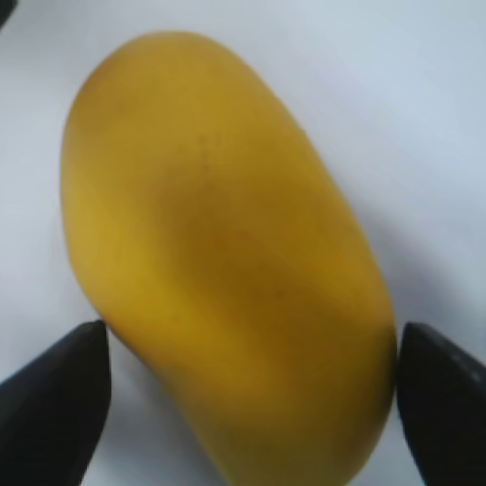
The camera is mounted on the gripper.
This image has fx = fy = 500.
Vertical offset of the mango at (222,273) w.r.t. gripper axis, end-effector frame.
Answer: 1 in up
